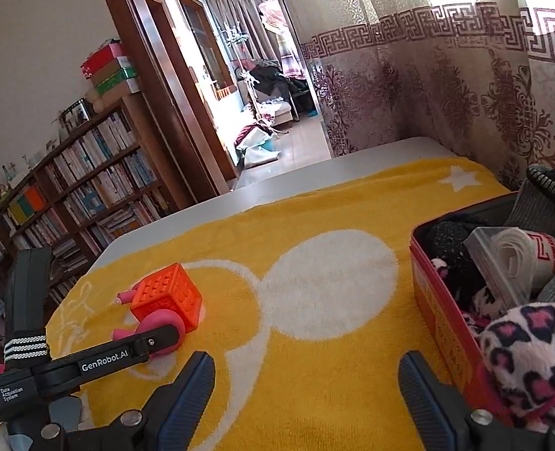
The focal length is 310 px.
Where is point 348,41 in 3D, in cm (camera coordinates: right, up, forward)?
(11.8, 34.5, 48.1)

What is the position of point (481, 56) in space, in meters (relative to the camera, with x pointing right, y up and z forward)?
(0.251, 0.236, 0.289)

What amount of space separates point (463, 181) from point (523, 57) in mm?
196

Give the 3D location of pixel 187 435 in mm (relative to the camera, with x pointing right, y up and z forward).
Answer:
(-29, -61, 74)

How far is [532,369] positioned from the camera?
0.06 metres

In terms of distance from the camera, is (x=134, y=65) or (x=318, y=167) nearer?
(x=318, y=167)

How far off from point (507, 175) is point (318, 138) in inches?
123.65

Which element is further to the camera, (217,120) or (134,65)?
(217,120)

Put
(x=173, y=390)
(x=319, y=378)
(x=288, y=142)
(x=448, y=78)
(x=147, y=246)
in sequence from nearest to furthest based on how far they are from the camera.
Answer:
(x=173, y=390), (x=319, y=378), (x=448, y=78), (x=147, y=246), (x=288, y=142)

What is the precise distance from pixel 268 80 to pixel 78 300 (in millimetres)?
4332

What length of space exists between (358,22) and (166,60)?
1.50 metres

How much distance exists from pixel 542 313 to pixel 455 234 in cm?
9.7

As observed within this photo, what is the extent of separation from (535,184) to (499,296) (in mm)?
79

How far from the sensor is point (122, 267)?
510 millimetres

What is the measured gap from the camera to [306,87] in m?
4.21

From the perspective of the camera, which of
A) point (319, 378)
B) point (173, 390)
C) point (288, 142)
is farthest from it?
point (288, 142)

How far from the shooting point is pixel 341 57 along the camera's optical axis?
50.4 cm

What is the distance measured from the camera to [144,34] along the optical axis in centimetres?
135.1

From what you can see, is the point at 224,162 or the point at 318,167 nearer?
the point at 318,167

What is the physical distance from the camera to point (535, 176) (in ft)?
0.45

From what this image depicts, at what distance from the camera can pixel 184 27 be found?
2.62 m

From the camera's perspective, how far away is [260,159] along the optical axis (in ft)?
10.42

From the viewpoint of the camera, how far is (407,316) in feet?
0.67
